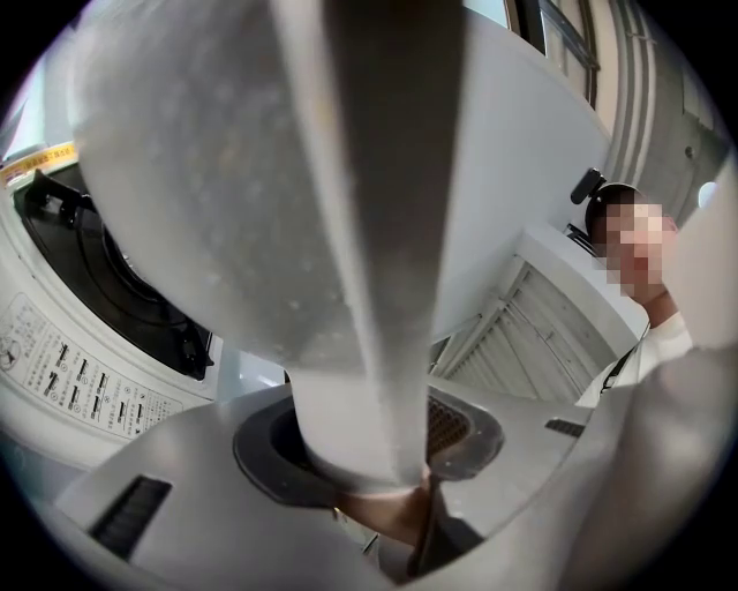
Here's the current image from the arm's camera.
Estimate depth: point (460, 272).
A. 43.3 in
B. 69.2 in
A. 43.3 in
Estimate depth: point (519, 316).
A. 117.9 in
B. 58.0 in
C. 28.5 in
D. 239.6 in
B. 58.0 in
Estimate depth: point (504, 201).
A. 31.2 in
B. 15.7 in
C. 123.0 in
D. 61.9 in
A. 31.2 in
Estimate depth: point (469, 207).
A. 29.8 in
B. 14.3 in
A. 29.8 in
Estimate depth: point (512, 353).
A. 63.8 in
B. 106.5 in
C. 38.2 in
A. 63.8 in
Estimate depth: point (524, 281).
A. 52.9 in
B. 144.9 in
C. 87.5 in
A. 52.9 in
